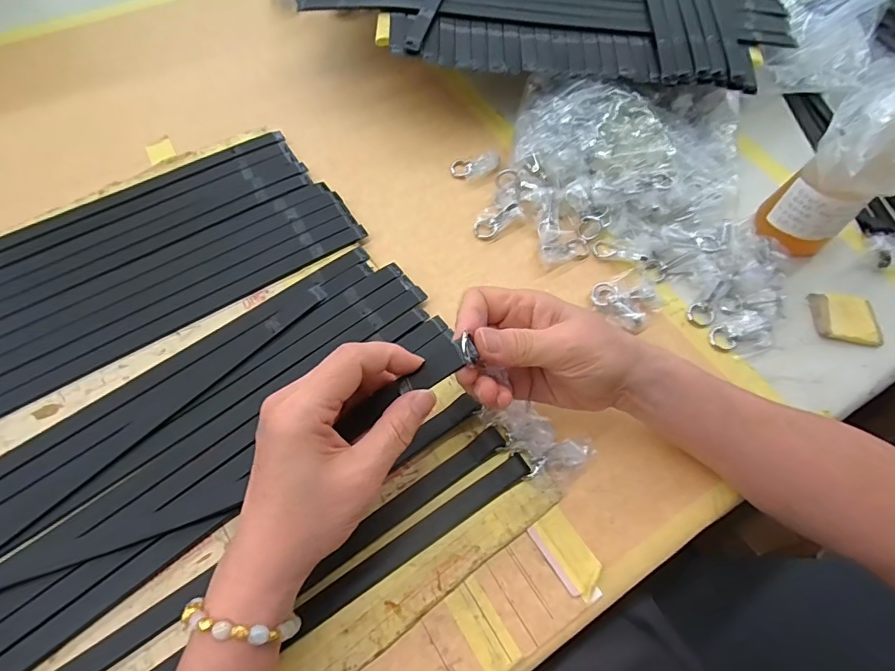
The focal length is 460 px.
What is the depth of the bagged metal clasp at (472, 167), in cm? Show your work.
Edges: (449, 172), (500, 160)
Real size ≈ 5.2 cm
Apparent size = √((500 − 449)² + (172 − 160)²) = 52 px
Depth = focal length × real size / apparent size = 460 × 5.2 / 52 = 46.0 cm
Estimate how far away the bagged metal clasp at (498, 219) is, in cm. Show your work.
Edges: (474, 235), (518, 203)
Real size ≈ 5.1 cm
Apparent size = √((518 − 474)² + (235 − 203)²) = 54 px
Depth = focal length × real size / apparent size = 460 × 5.1 / 54 = 43.4 cm
